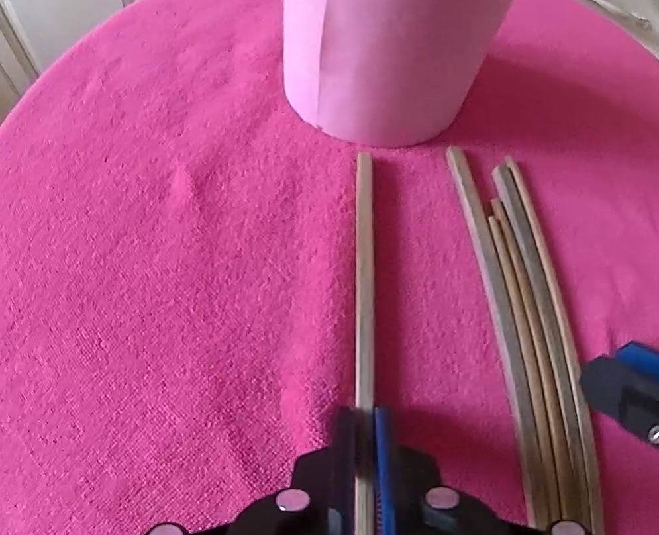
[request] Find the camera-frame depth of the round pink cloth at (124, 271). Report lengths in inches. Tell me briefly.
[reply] Looks like 5.2 inches.
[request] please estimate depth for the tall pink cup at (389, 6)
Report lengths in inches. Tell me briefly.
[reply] Roughly 3.9 inches from the viewpoint.
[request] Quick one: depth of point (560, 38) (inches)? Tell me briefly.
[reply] Close to 8.3 inches.
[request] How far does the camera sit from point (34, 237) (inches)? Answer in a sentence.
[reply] Point (34, 237) sits about 5.4 inches away.
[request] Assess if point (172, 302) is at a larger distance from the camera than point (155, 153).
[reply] No.
